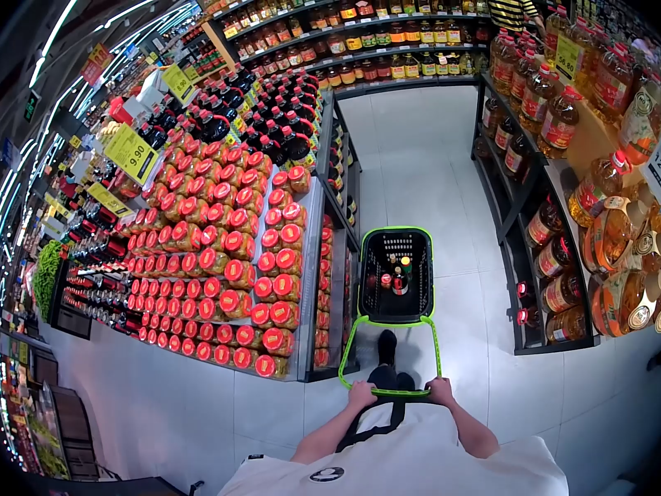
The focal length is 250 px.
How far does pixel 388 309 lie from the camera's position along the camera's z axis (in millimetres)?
1536

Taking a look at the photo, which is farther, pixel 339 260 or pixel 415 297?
pixel 415 297

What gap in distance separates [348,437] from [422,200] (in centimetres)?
180.8

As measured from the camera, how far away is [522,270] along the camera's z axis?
1191mm

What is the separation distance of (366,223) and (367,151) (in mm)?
808

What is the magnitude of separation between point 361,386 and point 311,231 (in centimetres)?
56.2

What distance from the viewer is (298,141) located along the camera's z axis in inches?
38.77

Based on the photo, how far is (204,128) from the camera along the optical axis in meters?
0.931

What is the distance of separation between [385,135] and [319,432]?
8.211 feet

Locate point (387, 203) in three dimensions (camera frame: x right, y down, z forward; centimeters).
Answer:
(46.1, -36.1, 199.9)

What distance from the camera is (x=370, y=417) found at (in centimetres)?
53.7

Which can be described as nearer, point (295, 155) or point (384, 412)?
point (384, 412)

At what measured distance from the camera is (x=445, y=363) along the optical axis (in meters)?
1.398

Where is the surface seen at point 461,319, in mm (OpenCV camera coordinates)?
(865, 476, 1476)

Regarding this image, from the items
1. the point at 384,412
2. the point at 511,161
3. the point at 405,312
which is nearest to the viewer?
the point at 384,412

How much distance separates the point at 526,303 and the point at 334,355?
1154mm

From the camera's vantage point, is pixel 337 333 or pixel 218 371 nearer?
pixel 337 333

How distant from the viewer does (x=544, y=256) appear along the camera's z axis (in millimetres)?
856

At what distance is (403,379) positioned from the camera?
1.300m

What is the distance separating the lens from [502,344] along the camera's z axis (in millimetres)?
1258

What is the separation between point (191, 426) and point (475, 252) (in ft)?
9.868

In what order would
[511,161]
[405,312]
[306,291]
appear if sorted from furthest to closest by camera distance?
[405,312] > [511,161] > [306,291]

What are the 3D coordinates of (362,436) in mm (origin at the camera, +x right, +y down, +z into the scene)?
(69, 416, 441)
